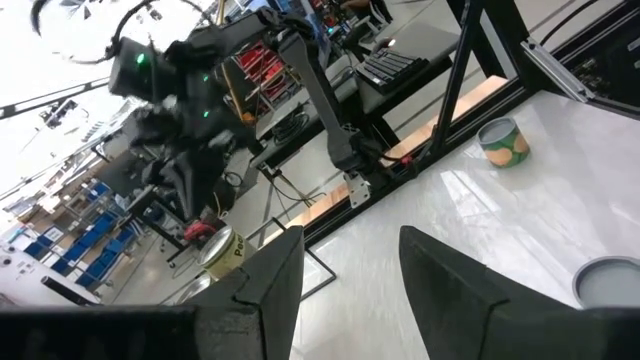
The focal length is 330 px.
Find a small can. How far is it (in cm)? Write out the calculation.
Location: (225, 251)
Endpoints: (207, 270), (241, 236)
Apparent span = √((241 − 207)² + (270 − 236)²) = 48 px
Physical span ≈ 6.1 cm
Distance from the camera = focal length × physical span ÷ apparent span = 330 × 6.1 ÷ 48 = 41.9 cm
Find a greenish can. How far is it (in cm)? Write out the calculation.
Location: (501, 139)
Endpoints: (491, 121), (514, 164)
Apparent span = √((514 − 491)² + (164 − 121)²) = 49 px
Physical span ≈ 8.2 cm
Distance from the camera = focal length × physical span ÷ apparent span = 330 × 8.2 ÷ 49 = 55.2 cm
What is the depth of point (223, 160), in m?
0.413
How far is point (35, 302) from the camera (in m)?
4.462
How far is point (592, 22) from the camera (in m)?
0.625
